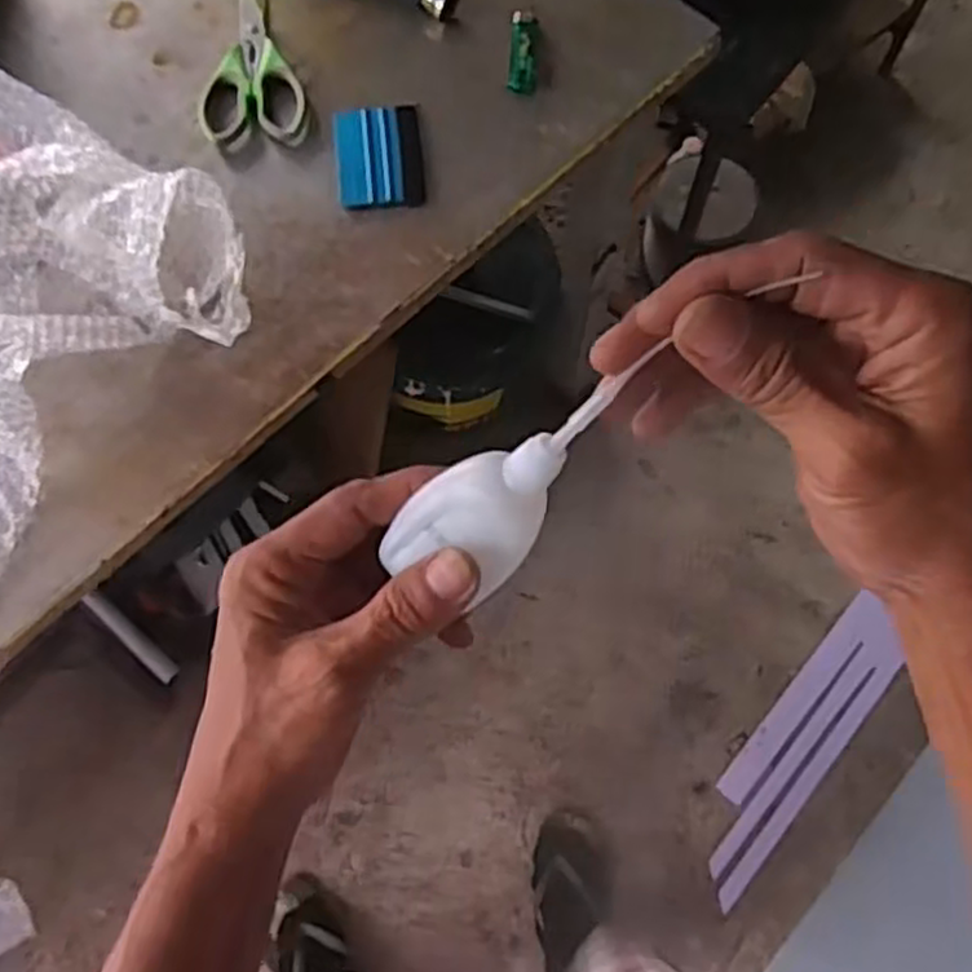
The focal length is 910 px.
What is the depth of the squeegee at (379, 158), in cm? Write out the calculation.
Endpoints: (378, 107), (378, 209)
Real span ~ 8.8 cm
Span in the image = 209 - 107 = 102 px
Depth = focal length * real span / span in the image = 910 * 8.8 / 102 = 78.5 cm
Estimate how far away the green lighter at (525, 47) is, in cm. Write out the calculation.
Endpoints: (526, 11), (521, 95)
Real span ~ 7.5 cm
Span in the image = sqrt((526 - 521)**2 + (95 - 11)**2) = 84 px
Depth = focal length * real span / span in the image = 910 * 7.5 / 84 = 81.2 cm
